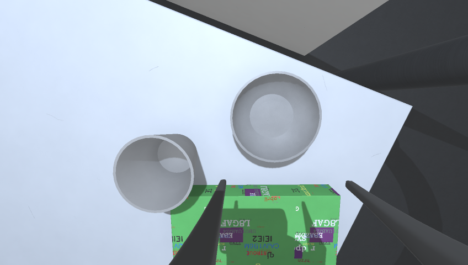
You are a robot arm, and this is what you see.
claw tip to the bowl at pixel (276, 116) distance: 18.7 centimetres
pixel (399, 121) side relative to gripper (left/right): Right
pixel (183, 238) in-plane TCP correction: 10.6 centimetres left and 14.8 centimetres down
